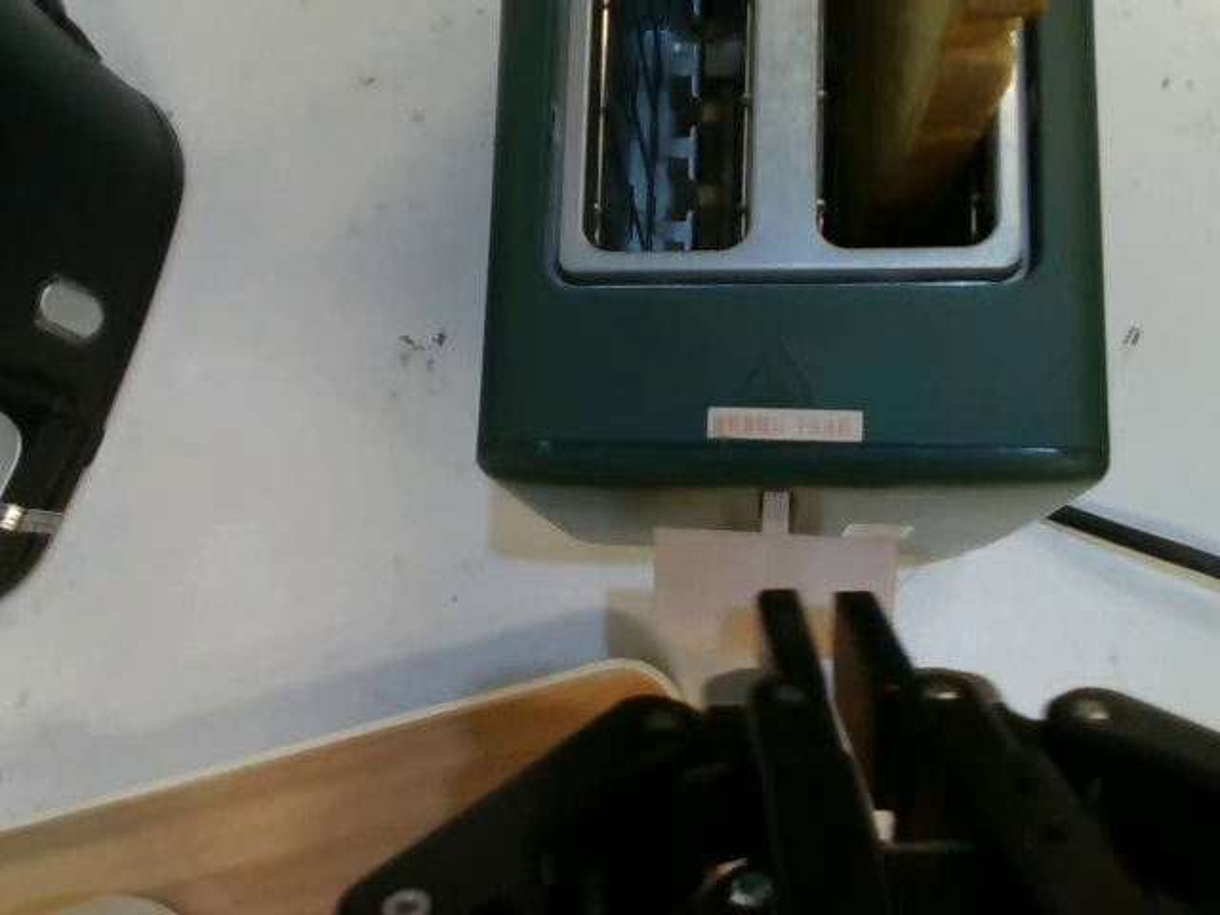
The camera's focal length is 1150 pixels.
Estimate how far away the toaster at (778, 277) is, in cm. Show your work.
True size ≈ 12.3 cm
Edges: (488, 277), (1100, 277)
Size in the image = 1100 - 488 = 612 px
Depth = focal length · true size / size in the image = 1150 · 12.3 / 612 = 23.1 cm
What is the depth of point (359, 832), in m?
0.381
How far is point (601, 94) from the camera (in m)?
0.257
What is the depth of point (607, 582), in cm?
38.8
